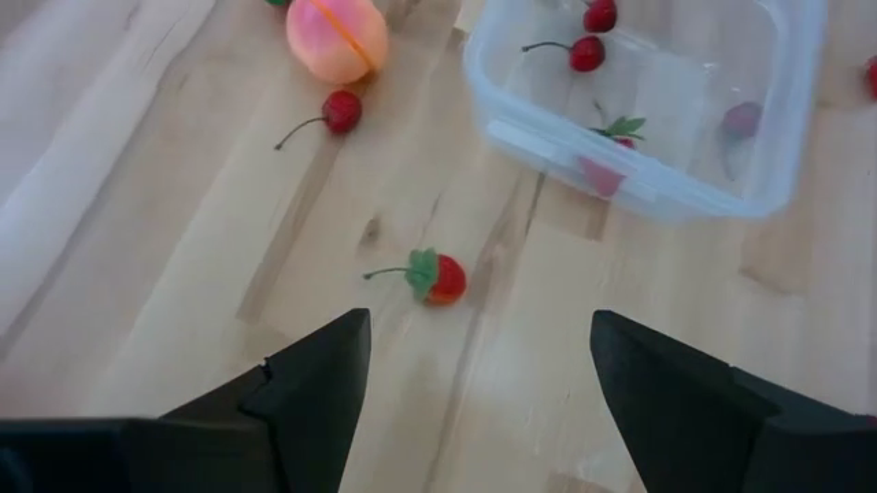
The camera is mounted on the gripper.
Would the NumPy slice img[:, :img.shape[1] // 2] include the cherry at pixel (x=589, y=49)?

no

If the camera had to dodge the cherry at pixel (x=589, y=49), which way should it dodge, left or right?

left

